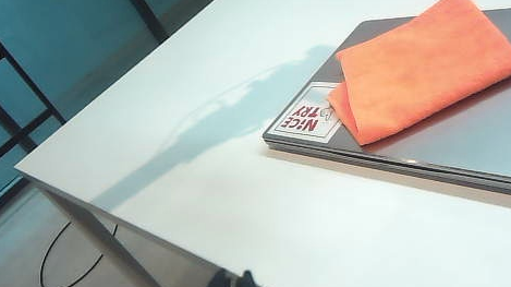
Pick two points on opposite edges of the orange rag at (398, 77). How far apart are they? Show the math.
Actual span ≈ 17.2 cm
Edges: (334, 111), (495, 26)
Apparent span = √((495 - 334)² + (111 - 26)²) = 182 px
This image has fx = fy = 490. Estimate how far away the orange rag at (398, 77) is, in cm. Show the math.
Distance = focal length · actual span / apparent span = 490 · 17.2 / 182 = 46.3 cm
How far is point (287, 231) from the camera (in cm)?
44.3
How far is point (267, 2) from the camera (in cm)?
98.0
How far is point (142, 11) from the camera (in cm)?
334.4
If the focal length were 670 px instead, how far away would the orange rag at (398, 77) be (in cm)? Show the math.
Distance = focal length · actual span / apparent span = 670 · 17.2 / 182 = 63.3 cm
